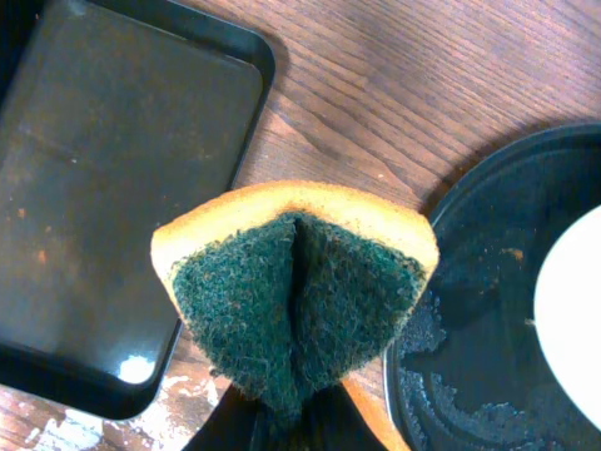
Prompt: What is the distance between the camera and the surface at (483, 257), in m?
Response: 0.320 m.

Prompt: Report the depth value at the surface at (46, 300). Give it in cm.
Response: 28.4 cm.

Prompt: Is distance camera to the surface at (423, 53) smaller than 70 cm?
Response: Yes.

